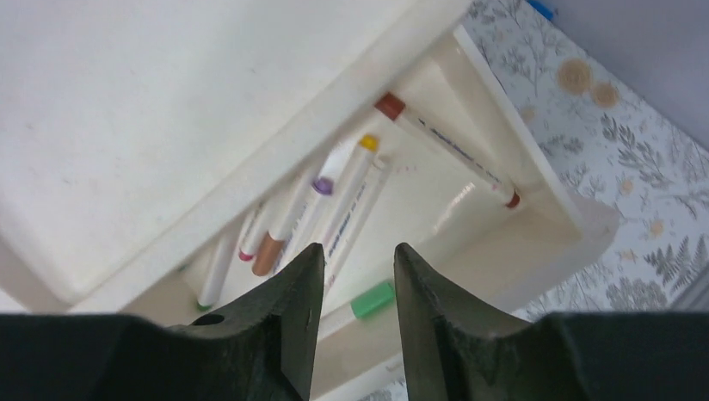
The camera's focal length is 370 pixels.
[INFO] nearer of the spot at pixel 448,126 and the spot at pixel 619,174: spot at pixel 448,126
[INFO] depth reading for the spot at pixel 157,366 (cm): 3.7
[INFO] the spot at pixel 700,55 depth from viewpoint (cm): 33.7
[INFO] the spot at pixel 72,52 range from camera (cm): 18.0
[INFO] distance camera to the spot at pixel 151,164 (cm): 18.3
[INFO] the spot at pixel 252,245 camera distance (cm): 26.3
